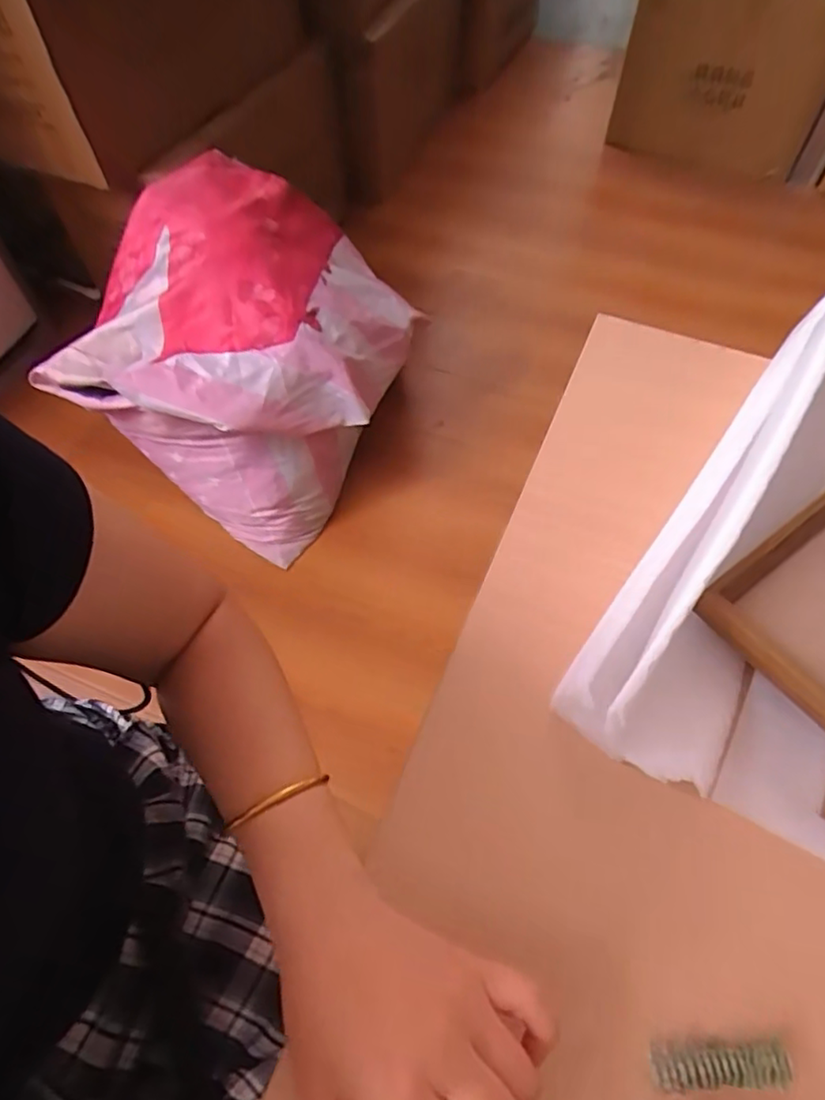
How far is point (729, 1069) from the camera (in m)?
0.285
